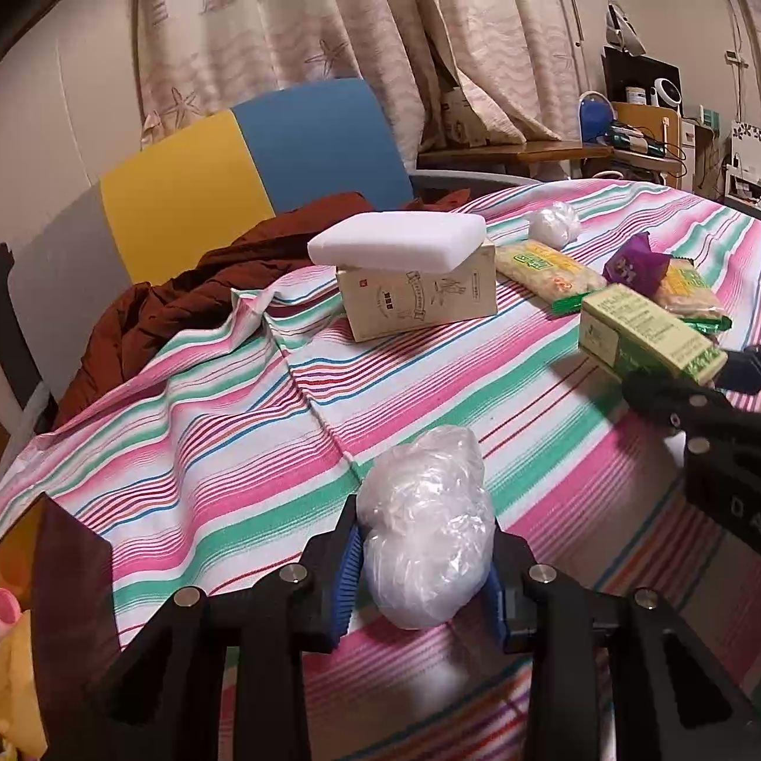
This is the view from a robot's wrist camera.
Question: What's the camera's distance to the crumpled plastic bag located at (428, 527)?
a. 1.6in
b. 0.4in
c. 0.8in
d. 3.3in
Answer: d

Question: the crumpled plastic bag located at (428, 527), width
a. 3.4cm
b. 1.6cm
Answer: a

